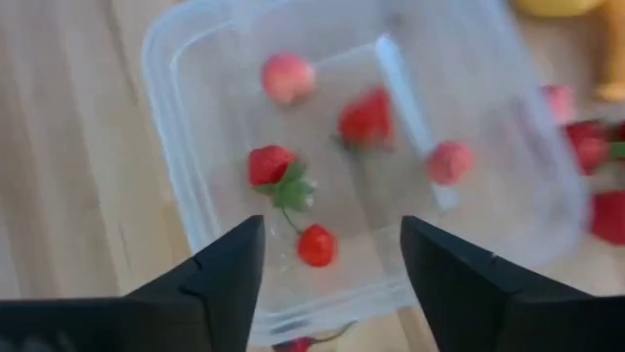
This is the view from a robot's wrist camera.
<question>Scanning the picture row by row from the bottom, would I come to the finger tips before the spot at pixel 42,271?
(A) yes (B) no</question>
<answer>B</answer>
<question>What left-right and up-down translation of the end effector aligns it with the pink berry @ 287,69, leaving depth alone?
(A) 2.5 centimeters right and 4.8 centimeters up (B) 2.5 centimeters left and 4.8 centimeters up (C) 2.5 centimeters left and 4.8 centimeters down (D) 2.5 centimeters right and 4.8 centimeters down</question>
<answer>B</answer>
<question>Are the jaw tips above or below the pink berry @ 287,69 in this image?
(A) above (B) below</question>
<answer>B</answer>
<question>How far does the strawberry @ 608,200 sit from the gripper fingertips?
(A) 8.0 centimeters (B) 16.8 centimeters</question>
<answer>B</answer>
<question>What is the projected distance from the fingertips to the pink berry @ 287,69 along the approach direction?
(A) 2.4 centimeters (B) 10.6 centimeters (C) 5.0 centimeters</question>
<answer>B</answer>
